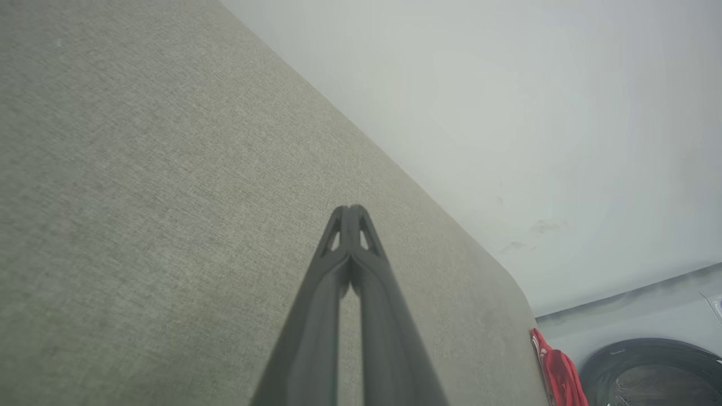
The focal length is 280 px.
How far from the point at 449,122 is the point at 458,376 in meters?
0.501

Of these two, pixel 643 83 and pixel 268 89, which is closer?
pixel 268 89

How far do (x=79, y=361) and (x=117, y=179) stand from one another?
94mm

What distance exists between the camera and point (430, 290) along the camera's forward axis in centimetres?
33.0

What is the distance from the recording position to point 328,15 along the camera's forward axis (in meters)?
0.513

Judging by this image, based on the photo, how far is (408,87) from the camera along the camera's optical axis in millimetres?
585

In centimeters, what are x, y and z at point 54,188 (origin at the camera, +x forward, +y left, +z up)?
(13.2, 15.4, 0.1)

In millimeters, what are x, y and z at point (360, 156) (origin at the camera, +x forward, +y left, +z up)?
(394, -2, 50)

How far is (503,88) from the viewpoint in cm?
57.1

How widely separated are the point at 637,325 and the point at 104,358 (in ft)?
4.636

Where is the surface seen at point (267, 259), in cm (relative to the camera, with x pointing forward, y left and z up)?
(19.7, 6.5, -4.9)

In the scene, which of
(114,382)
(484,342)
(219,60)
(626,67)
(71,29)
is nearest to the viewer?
(114,382)

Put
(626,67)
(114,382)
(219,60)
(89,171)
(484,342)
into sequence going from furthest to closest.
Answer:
(626,67) > (484,342) > (219,60) > (89,171) > (114,382)

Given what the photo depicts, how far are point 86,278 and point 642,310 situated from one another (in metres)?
1.432

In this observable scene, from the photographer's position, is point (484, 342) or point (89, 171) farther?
point (484, 342)

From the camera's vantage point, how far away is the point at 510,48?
0.524 m

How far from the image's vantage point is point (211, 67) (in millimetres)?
265

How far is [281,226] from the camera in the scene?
0.723ft

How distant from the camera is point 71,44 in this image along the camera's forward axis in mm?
175

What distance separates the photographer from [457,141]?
65.5 centimetres

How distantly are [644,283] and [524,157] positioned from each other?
778mm

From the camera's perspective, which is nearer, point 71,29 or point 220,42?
point 71,29

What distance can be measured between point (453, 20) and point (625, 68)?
0.368m
